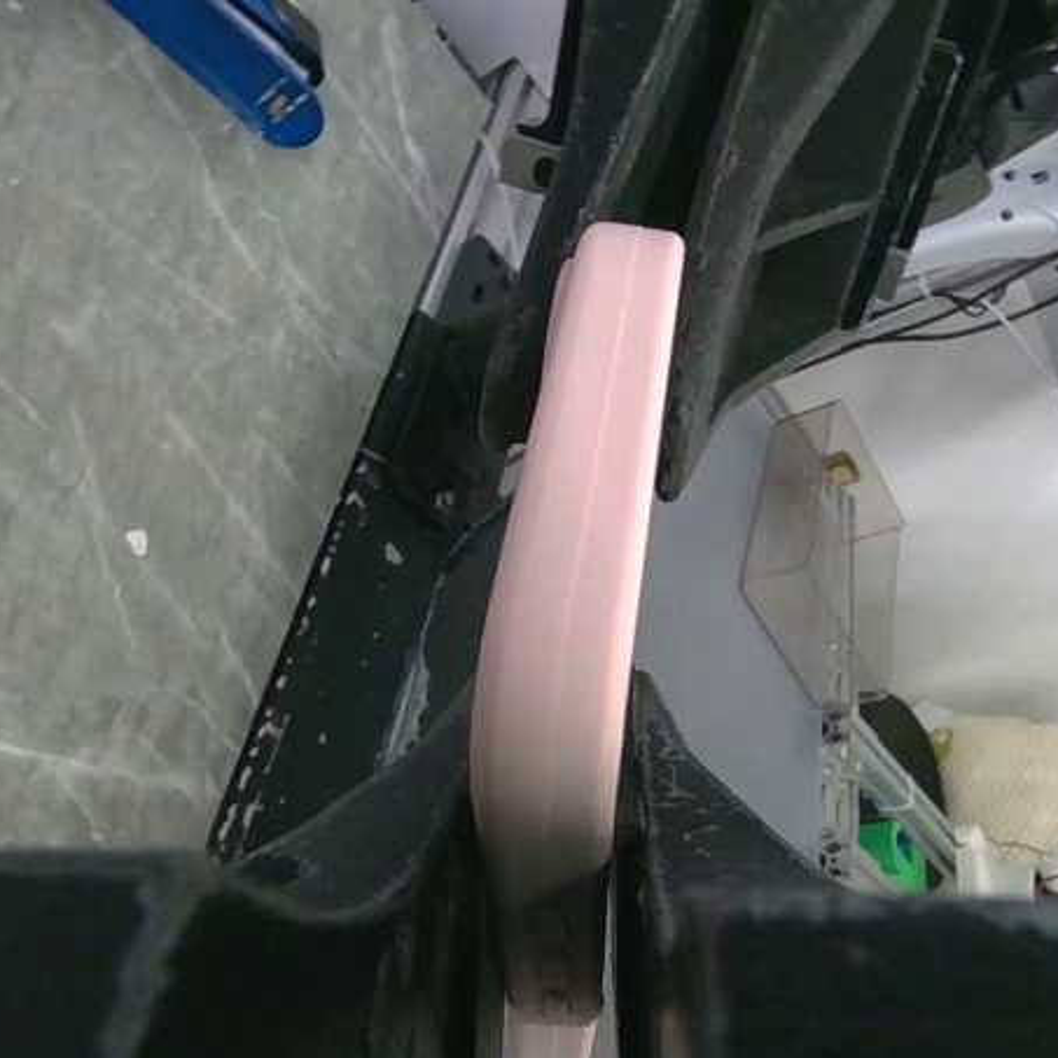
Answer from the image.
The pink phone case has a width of 12 millimetres.
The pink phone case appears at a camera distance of 76 millimetres.
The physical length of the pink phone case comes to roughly 85 millimetres.
